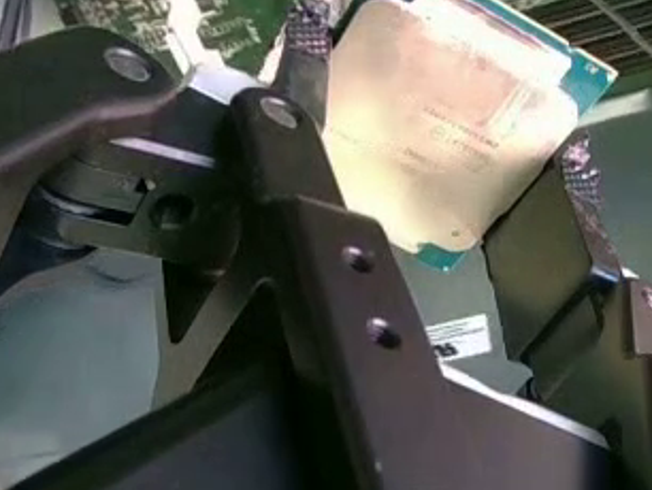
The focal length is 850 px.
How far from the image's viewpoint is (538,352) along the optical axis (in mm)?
131

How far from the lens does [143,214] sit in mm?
104

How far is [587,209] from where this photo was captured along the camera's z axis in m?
0.14

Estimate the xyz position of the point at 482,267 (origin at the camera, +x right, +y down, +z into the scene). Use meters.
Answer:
(0.052, 0.007, 0.282)

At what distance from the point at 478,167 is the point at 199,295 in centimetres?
6.0

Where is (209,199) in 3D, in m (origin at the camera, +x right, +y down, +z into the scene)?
(-0.014, -0.006, 0.106)

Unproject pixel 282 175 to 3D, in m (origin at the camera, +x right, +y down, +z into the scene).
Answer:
(-0.005, -0.008, 0.097)

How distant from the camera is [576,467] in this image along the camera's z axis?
0.09 meters

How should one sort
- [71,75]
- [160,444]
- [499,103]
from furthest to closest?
1. [499,103]
2. [71,75]
3. [160,444]

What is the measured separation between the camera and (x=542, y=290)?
0.14 meters

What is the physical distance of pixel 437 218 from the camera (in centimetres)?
15.5

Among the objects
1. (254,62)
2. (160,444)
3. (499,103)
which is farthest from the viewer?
(254,62)

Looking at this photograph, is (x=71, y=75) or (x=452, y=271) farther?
(x=452, y=271)

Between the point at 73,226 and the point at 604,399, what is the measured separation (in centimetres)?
6.7

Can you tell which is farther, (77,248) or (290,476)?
(77,248)

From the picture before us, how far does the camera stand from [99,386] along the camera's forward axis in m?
0.30

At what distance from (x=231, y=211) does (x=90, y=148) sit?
0.065 ft

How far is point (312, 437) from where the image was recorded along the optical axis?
0.07 metres

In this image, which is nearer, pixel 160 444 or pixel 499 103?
pixel 160 444

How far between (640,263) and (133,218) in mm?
198

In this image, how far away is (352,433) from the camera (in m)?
0.07

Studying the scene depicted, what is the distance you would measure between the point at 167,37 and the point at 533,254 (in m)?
0.21
